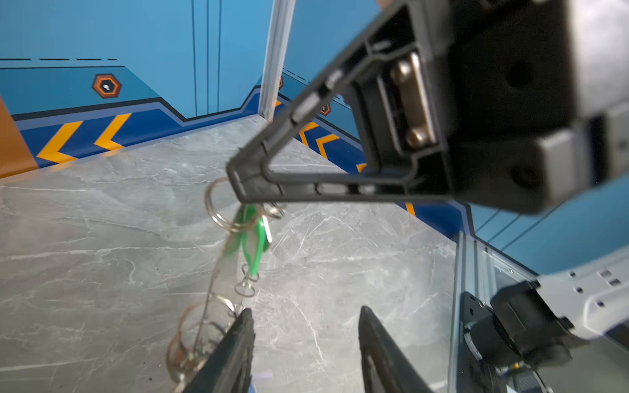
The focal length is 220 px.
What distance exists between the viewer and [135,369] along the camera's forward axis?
24.1cm

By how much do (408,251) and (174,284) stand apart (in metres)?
0.462

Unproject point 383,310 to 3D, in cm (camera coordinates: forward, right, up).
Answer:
(39.1, 11.8, -18.4)

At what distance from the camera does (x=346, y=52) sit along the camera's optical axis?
7.2 cm

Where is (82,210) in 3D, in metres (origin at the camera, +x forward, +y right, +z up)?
(0.341, -0.372, -0.021)

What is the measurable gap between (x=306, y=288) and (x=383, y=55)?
35.5 centimetres

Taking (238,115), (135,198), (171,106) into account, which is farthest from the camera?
(238,115)

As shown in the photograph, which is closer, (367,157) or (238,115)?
(367,157)

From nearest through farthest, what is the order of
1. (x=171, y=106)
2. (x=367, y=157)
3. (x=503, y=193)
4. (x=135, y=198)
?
(x=503, y=193)
(x=367, y=157)
(x=135, y=198)
(x=171, y=106)

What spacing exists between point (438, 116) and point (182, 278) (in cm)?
36.8

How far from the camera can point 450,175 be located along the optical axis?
0.079m

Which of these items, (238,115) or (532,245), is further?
(238,115)

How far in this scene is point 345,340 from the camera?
0.337 metres

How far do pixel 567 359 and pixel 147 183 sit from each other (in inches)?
26.88

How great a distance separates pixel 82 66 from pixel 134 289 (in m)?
0.375

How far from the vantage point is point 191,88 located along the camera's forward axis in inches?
21.77

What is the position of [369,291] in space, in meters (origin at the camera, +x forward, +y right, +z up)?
(0.410, 0.099, -0.161)

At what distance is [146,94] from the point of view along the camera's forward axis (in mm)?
474

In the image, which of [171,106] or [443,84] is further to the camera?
[171,106]

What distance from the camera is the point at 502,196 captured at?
67 mm

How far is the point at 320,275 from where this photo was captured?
15.71 inches

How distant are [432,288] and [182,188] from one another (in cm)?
53.8

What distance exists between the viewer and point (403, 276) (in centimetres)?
45.9
